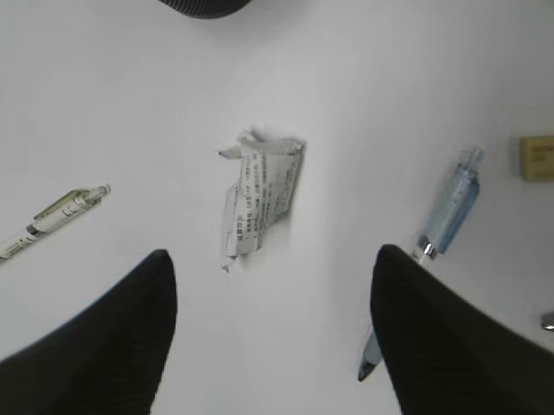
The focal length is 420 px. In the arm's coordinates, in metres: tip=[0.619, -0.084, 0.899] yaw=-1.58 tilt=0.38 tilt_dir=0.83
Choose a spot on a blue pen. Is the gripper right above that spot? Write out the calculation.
Blue pen: pixel (437, 233)
Where the gripper would land: (332, 199)
Gap right in the image ≈ 0.056 m
Gap up in the image ≈ -0.013 m
Image right, in the arm's axes = (cos(yaw), sin(yaw)) = (cos(-1.58), sin(-1.58)) = (-0.009, -1.000)
Image up, in the arm's axes = (-sin(yaw), cos(yaw)) = (1.000, -0.009)
Move = gap right * image right + gap up * image up = 0.056 * (-0.009, -1.000) + (-0.013) * (1.000, -0.009) = (-0.014, -0.056) m
Goal = tip + move = (0.619, -0.084) + (-0.014, -0.056) = (0.605, -0.140) m
Length of the move = sqrt((-0.014)^2 + (-0.056)^2) = 0.058 m
Lined up (within 0.02 m)? 0.058 >= 0.02, so no
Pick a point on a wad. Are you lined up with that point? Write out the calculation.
Wad: pixel (260, 198)
Where the gripper would land: (332, 199)
Gap right in the image ≈ -0.031 m
Gap up in the image ≈ 0.006 m
Image right, in the arm's axes = (cos(yaw), sin(yaw)) = (cos(-1.58), sin(-1.58)) = (-0.009, -1.000)
Image up, in the arm's axes = (-sin(yaw), cos(yaw)) = (1.000, -0.009)
Move = gap right * image right + gap up * image up = -0.031 * (-0.009, -1.000) + 0.006 * (1.000, -0.009) = (0.006, 0.031) m
Goal = tip + move = (0.619, -0.084) + (0.006, 0.031) = (0.625, -0.053) m
Length of the move = sqrt(0.006^2 + 0.031^2) = 0.032 m
Lined up (within 0.02 m)? 0.032 >= 0.02, so no
